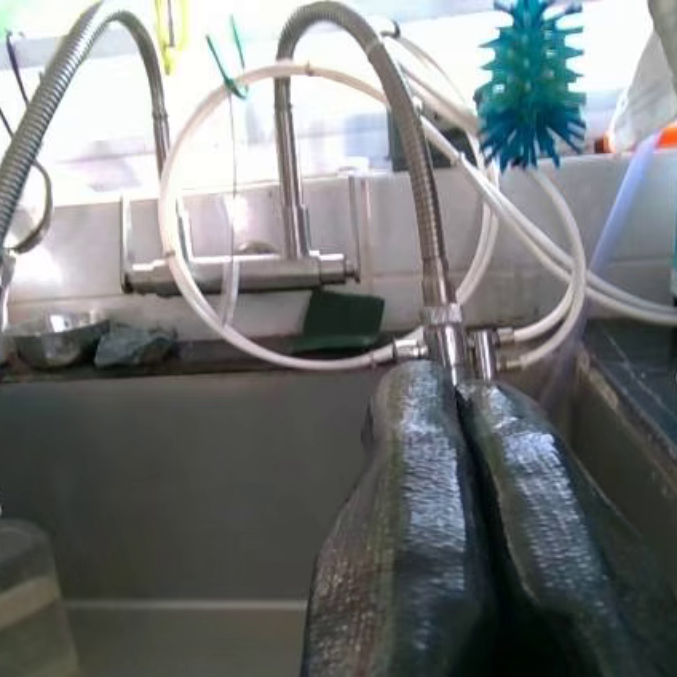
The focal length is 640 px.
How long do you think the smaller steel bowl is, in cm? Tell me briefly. close to 7.6 centimeters
